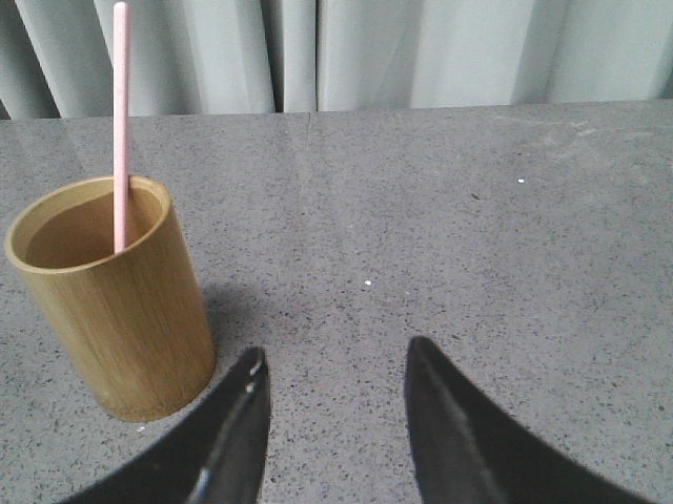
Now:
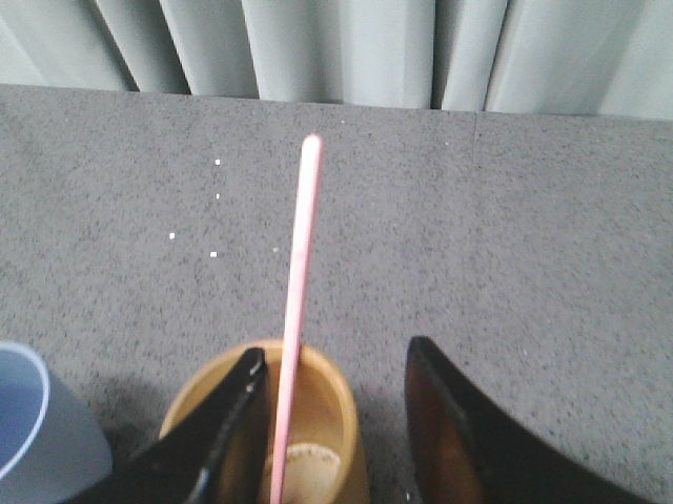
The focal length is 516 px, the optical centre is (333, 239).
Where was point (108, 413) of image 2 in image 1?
out of view
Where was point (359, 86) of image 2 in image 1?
[212, 97]
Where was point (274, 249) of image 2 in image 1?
hidden
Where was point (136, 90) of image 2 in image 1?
[6, 118]
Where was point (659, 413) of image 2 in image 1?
[445, 273]
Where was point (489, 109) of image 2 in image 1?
[321, 109]
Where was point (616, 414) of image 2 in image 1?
[413, 278]
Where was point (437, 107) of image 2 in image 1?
[280, 111]
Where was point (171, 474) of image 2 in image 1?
on the gripper
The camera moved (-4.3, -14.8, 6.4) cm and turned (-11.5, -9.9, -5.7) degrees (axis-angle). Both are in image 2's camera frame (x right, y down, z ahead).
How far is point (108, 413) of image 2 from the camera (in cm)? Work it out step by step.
Same point in image 1: out of view, so can't triangulate
Estimated depth: about 35.5 cm
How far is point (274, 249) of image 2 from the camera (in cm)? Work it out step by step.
Same point in image 1: hidden, so can't triangulate
Estimated depth: about 43.4 cm
